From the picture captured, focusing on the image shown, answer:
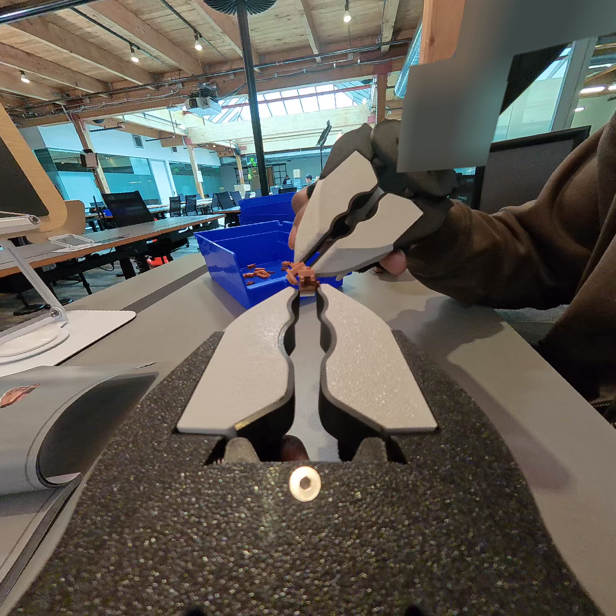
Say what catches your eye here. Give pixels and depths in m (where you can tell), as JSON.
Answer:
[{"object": "orange-brown lego assembly", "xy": [293, 272], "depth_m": 0.142}, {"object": "curled instruction booklet", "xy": [66, 416]}, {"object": "blue bin", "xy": [226, 253], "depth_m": 0.386}, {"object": "grey table", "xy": [466, 333], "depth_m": 0.321}]

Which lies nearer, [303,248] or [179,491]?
[179,491]

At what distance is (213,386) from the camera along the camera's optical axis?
7.4 centimetres

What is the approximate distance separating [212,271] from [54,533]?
1.542ft

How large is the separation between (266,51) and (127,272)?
5089 millimetres

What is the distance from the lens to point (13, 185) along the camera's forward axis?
1.243 feet

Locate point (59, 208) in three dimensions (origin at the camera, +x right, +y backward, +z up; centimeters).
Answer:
(-41.6, -43.2, 16.6)

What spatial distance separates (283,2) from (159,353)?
5445mm

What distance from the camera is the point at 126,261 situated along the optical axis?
2.252 m

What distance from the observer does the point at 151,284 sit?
1.948 feet

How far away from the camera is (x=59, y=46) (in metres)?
3.793

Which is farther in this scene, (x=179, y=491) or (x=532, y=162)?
(x=532, y=162)

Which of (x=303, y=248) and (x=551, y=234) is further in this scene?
(x=551, y=234)

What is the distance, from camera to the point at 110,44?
423.8 cm

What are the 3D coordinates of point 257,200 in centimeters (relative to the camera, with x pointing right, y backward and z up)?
(-20.7, -105.8, 43.9)

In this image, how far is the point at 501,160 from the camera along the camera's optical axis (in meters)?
0.790

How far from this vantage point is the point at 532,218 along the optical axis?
30.4 cm

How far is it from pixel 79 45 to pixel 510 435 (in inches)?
267.36
